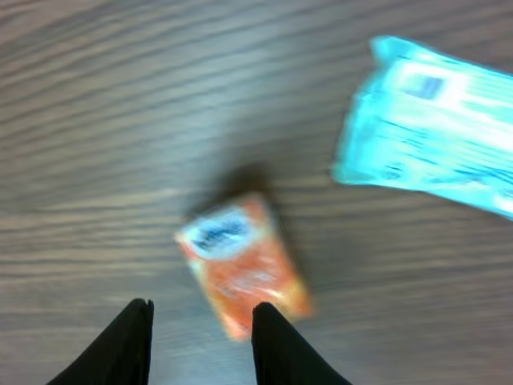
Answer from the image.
how far should the hand go to the side and up or down to be in front of the teal packet at <447, 135>
Tell me briefly. 4.8 in to the right and 1.0 in up.
Estimate the distance from the camera to the teal packet at <447, 135>. Tell me briefly. Estimated at 6.8 in.
Estimate the left/right move needed to align the gripper with the orange packet at <243, 268>. Tell me briefly. About 0.8 in to the right.
how far do I still have to push forward to be even with the orange packet at <243, 268>
Tell me briefly. 3.4 in along the approach axis.
